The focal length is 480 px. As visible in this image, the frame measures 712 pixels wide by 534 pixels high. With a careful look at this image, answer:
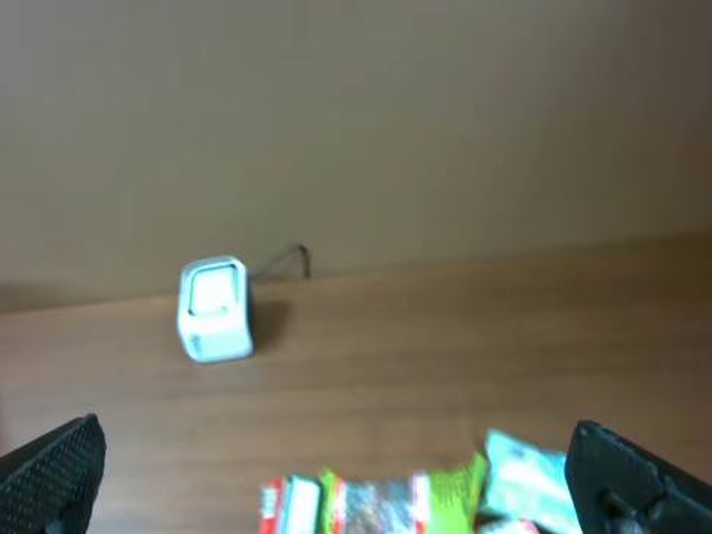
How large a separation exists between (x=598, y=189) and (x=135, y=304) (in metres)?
0.738

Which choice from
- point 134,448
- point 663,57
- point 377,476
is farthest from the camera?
point 663,57

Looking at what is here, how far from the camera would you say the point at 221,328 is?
2.025 ft

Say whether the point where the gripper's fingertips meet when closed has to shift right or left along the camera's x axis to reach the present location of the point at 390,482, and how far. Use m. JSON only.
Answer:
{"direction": "right", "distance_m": 0.038}

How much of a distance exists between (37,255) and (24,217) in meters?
0.073

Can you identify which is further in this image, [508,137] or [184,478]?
[508,137]

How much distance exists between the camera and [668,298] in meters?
0.623

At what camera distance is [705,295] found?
2.030 feet

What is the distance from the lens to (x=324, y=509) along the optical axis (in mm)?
433

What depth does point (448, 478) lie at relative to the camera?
42.7cm

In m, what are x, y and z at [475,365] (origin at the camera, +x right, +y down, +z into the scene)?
(0.141, 0.117, 0.577)

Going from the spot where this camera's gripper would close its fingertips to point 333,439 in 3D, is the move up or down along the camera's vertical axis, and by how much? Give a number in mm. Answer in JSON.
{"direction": "down", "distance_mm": 152}

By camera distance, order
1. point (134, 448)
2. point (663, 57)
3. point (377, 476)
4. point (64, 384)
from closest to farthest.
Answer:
point (377, 476)
point (134, 448)
point (663, 57)
point (64, 384)

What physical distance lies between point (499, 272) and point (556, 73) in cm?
27.7

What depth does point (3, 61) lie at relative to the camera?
582mm

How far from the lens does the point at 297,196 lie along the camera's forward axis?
0.697 m

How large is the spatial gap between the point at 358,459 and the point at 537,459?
174 millimetres

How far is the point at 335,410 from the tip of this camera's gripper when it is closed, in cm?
47.5

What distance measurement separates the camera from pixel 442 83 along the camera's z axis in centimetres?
60.4

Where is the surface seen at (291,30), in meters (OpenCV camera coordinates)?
(-0.077, -0.280, 0.564)

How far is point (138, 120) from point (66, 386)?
380 mm

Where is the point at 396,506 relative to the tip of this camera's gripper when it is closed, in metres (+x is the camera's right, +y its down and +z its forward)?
(0.039, 0.171, 0.319)

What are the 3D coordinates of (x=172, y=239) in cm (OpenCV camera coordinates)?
(-28.7, -4.3, 74.0)

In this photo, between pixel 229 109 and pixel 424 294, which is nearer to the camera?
pixel 229 109

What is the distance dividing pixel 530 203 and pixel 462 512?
45.7 centimetres

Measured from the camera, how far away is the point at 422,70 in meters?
0.593
